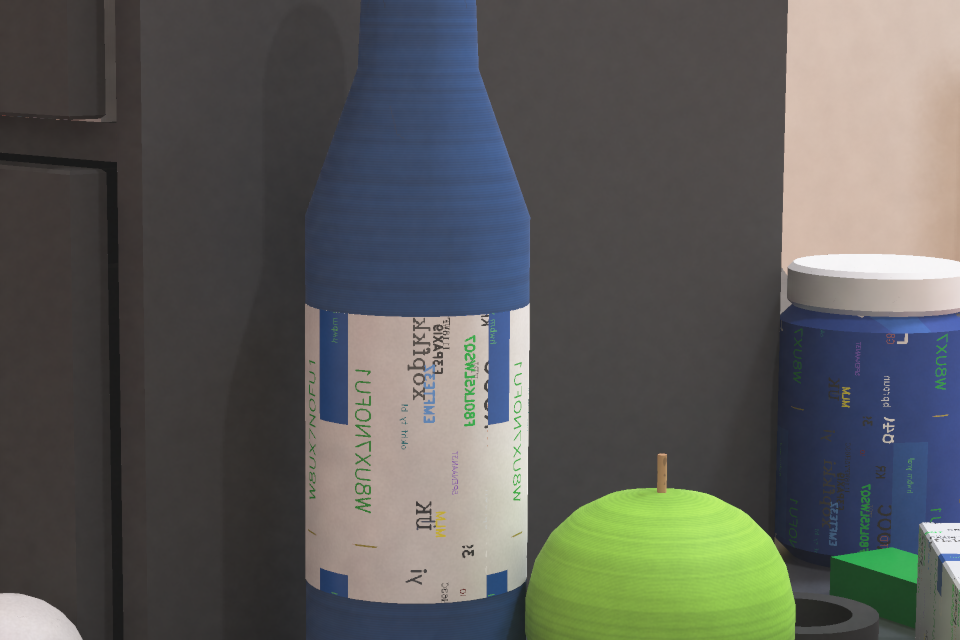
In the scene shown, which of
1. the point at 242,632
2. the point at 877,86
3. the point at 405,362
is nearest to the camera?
the point at 405,362

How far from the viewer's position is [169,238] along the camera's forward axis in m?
0.611

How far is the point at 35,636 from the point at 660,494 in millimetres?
165

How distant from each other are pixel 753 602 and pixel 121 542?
17.1 cm

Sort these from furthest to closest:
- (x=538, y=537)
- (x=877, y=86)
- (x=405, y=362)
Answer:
(x=877, y=86), (x=538, y=537), (x=405, y=362)

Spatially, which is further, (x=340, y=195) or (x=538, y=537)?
(x=538, y=537)

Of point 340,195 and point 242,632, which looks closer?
point 340,195

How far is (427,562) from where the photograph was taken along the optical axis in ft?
1.982

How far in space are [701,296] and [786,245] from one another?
289.7cm

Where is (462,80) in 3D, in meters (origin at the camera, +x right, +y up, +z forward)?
(-0.005, 0.062, 0.605)

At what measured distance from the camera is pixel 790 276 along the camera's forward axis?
0.819m

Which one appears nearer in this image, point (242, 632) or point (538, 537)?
point (242, 632)

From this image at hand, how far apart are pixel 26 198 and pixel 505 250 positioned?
0.420 ft

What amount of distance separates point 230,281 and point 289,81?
0.188ft

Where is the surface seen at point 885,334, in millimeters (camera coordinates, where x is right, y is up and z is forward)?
(137, -5, 791)

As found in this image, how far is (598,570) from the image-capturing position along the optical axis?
59.6cm

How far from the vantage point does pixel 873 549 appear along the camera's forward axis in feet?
2.629

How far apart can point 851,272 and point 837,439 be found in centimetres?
5.7

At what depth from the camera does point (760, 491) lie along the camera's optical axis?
2.689ft

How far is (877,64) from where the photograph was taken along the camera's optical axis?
3.667 m

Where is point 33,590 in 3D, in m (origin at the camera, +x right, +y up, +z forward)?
(-0.121, -0.073, 0.632)

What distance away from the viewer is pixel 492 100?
0.698m

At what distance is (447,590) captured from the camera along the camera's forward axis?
0.606m
